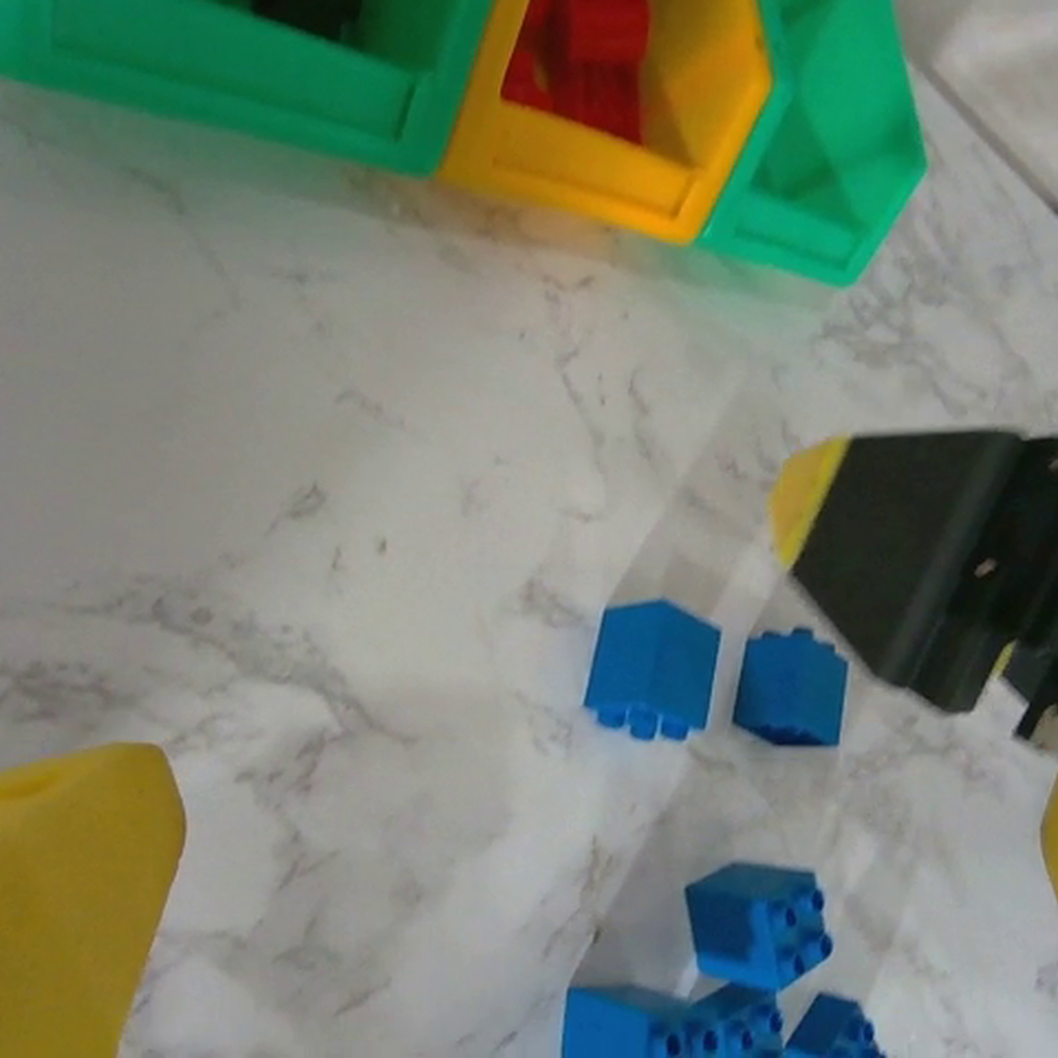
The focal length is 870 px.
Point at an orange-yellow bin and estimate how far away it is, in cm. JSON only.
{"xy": [706, 78], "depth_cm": 33.3}
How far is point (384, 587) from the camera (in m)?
0.267
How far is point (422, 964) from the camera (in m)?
0.252
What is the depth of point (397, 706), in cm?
26.2
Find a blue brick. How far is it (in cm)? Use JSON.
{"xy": [657, 655], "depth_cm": 29.4}
